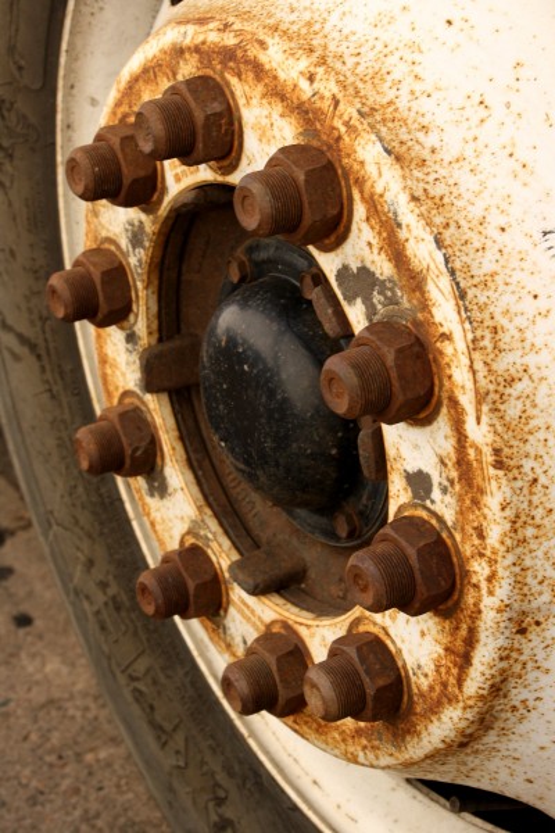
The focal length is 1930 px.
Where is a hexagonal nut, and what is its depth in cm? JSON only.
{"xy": [422, 561], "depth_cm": 75.4}
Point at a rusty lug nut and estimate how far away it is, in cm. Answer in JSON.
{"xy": [379, 375], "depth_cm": 73.6}
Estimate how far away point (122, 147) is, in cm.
88.8
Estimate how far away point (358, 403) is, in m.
0.736
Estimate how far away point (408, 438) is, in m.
0.764
